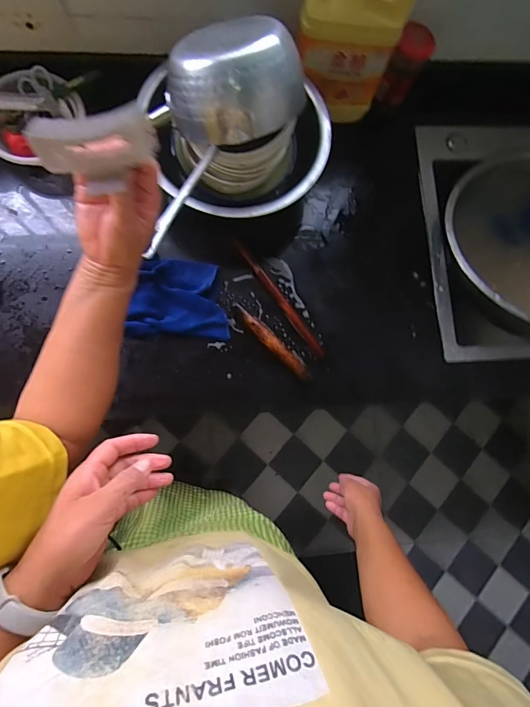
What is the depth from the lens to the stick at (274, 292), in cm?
63.0
